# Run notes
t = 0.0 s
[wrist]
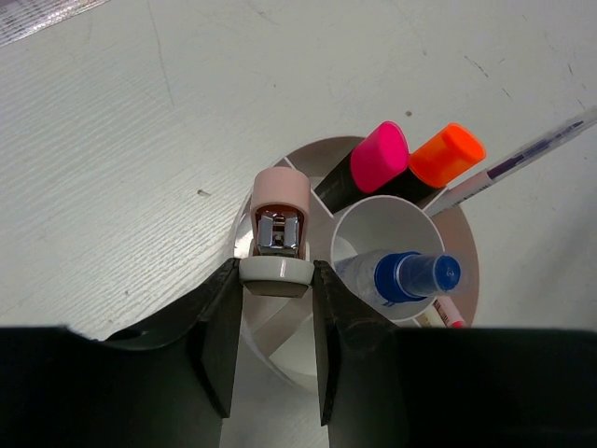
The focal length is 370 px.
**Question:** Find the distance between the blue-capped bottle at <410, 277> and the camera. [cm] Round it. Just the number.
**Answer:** 15

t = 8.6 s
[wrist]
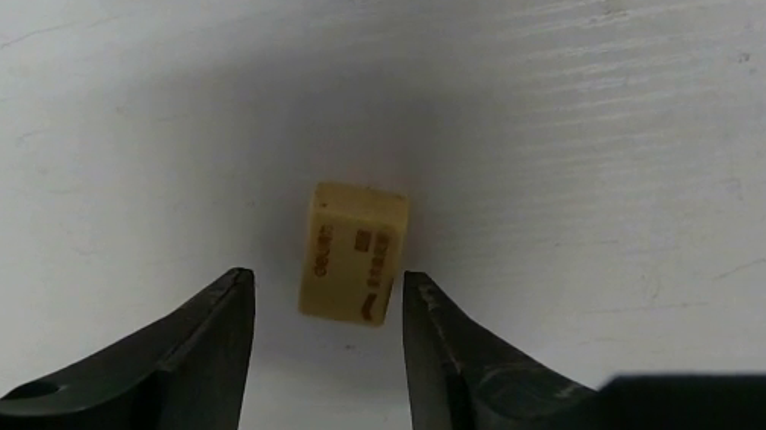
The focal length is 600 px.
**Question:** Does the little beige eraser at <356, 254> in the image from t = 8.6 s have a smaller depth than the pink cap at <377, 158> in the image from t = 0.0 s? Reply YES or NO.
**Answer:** YES.

